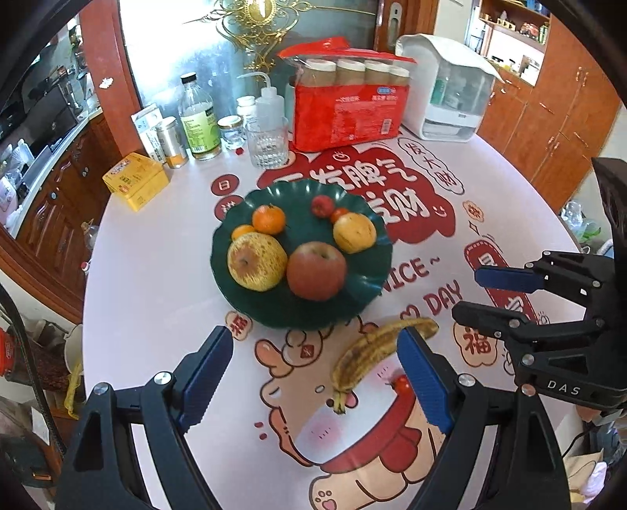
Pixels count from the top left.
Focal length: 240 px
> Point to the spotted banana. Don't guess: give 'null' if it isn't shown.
column 376, row 349
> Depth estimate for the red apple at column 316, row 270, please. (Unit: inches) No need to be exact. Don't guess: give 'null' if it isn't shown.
Looks like 10 inches.
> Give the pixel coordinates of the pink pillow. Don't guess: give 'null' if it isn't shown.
null
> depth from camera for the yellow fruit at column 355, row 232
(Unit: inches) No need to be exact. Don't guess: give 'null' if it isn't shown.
I'd estimate 11 inches.
